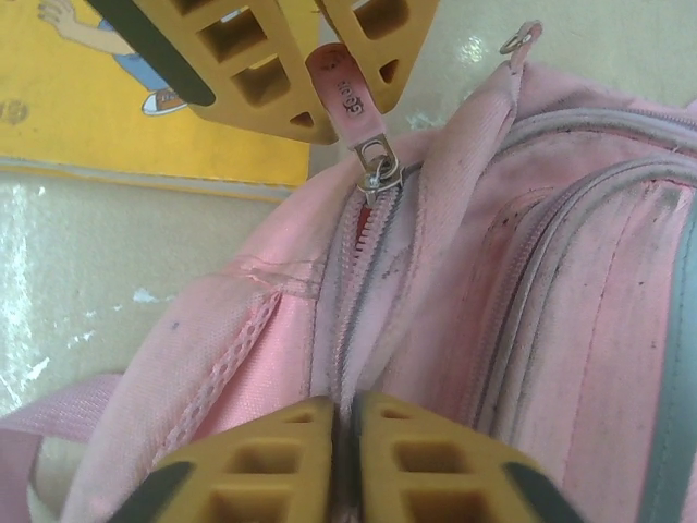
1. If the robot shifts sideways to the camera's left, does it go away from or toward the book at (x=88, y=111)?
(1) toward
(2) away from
(1) toward
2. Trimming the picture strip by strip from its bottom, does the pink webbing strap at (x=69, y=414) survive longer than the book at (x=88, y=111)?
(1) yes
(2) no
(2) no
